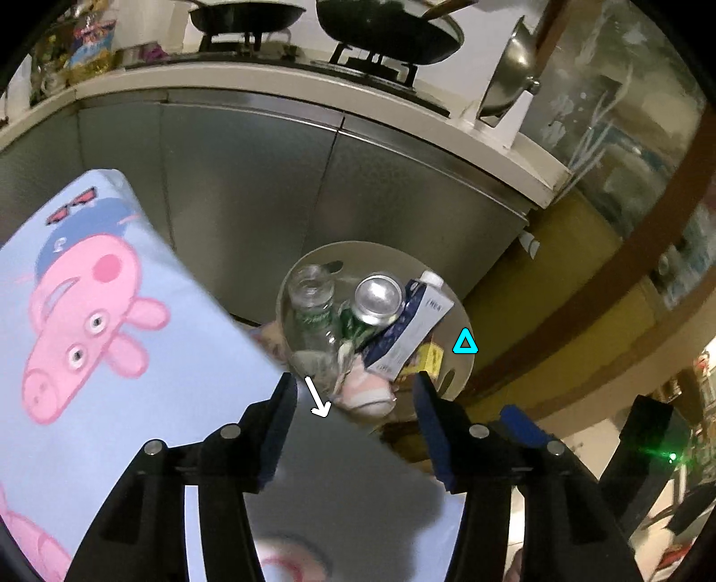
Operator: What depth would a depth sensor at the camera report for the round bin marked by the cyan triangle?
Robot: 0.292 metres
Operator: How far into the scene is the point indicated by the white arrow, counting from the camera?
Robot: 0.169 metres
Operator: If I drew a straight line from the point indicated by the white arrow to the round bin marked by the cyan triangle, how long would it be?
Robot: 0.194 metres
